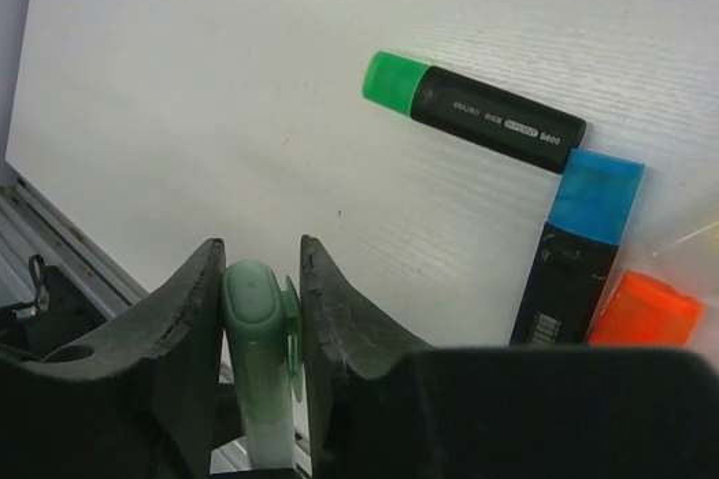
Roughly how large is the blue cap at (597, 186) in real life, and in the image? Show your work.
Physical size: about 3.1 cm
Edges: (582, 235), (608, 156)
Size in the image = sqrt((608 - 582)^2 + (235 - 156)^2) = 83 px
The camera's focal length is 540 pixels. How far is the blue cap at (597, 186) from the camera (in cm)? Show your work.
Depth = focal length * physical size / size in the image = 540 * 3.1 / 83 = 20.2 cm
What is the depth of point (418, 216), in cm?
27.0
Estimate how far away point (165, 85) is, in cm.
42.3
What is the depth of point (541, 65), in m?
0.23
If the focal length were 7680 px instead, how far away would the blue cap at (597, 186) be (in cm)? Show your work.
Depth = focal length * physical size / size in the image = 7680 * 3.1 / 83 = 286.8 cm
